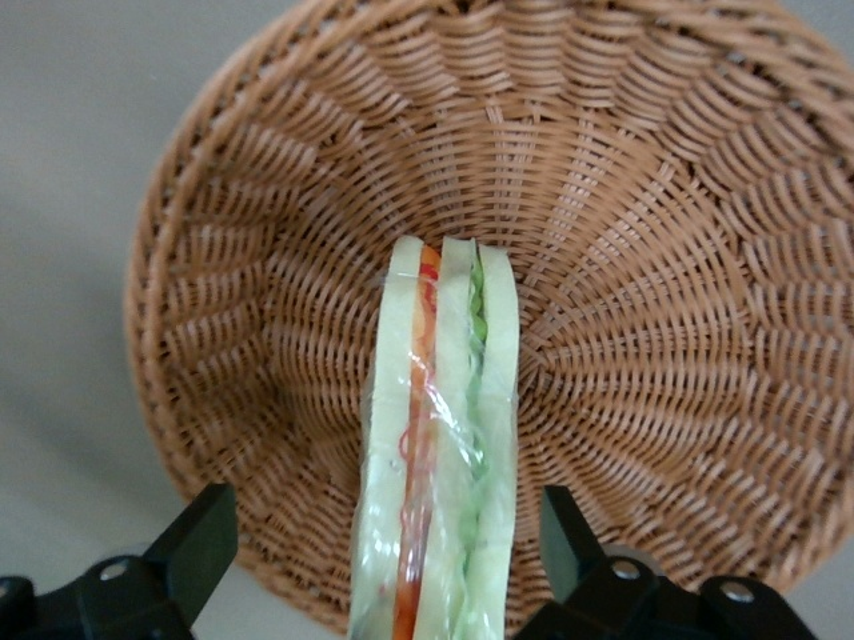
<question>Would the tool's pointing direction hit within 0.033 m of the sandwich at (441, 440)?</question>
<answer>yes</answer>
